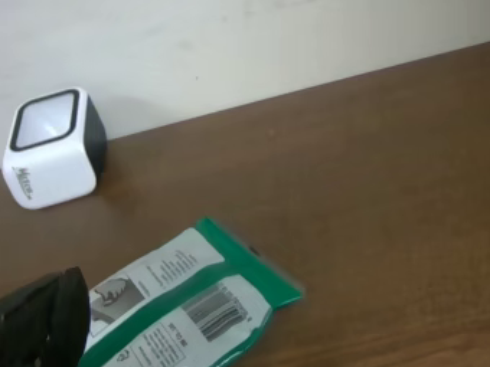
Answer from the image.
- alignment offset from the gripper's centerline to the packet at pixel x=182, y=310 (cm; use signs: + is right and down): (-8, 17)
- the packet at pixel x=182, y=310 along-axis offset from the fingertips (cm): 16
